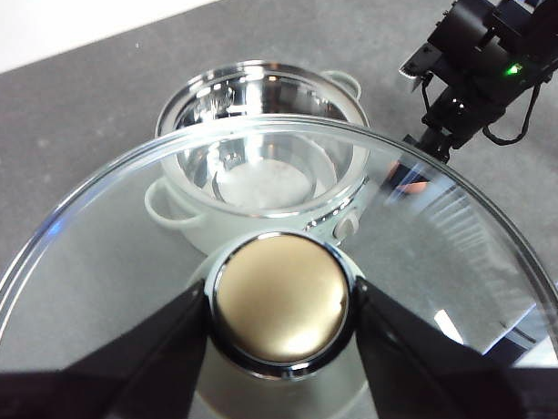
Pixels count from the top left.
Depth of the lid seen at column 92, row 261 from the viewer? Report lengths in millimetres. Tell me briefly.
Somewhere near 512 mm.
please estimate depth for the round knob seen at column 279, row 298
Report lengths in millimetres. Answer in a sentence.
It's 113 mm away.
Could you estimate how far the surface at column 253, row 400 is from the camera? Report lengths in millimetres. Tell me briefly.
120 mm, roughly.
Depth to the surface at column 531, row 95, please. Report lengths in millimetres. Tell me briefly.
Around 712 mm.
